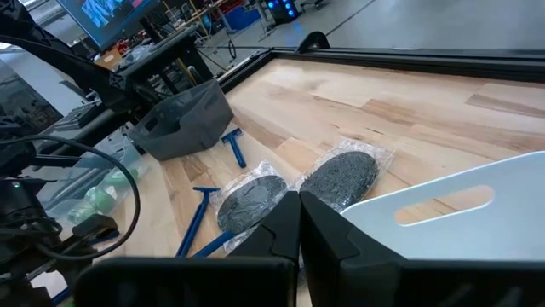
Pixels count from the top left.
| depth of the spot at (461, 209) | 22.5cm |
| camera depth of the spot at (95, 82) | 57.3cm |
| Euclidean distance the spot at (461, 209) to the spot at (305, 24) | 442.0cm |
